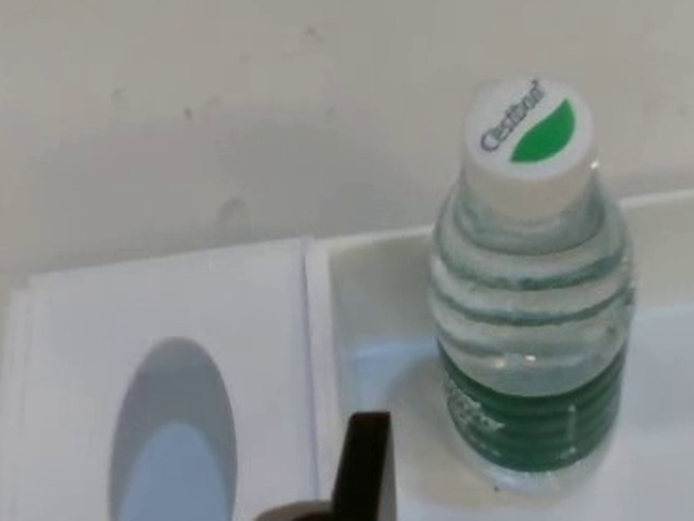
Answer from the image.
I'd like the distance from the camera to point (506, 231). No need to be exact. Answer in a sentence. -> It's 28 centimeters away.
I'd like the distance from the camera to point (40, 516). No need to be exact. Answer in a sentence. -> It's 35 centimeters away.
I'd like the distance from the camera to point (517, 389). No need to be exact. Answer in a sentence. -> It's 33 centimeters away.
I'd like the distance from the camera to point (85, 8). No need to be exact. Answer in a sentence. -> It's 59 centimeters away.
